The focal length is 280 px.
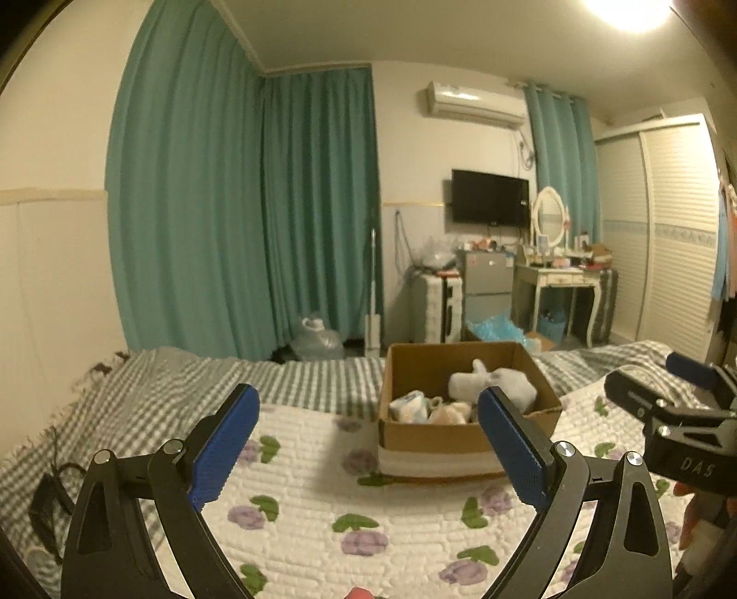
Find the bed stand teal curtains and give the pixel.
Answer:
(277, 207)

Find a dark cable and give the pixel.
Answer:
[51,489]

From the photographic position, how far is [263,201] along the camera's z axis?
194.0cm

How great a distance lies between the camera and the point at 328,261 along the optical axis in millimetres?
2188

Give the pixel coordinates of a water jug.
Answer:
(318, 339)

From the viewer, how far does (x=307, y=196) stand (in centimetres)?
204.7

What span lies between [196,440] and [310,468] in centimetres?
27.7

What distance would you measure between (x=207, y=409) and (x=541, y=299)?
2458 mm

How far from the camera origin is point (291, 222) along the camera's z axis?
81.33 inches

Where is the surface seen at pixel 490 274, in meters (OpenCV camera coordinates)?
(0.874, -0.245, 1.839)

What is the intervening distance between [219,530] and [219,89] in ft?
6.010

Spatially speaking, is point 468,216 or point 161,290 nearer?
point 161,290

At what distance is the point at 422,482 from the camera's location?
282mm

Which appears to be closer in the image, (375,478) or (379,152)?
(375,478)

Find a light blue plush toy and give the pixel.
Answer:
(500,385)

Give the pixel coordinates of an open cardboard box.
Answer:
(433, 438)

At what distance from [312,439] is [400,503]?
14.1 centimetres

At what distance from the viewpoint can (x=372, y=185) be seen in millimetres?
2057

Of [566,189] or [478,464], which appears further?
[566,189]

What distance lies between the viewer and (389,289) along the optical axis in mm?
2216

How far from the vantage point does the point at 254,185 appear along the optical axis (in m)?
1.782

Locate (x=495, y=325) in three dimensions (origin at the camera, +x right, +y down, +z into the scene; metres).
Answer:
(0.808, 0.094, 1.631)
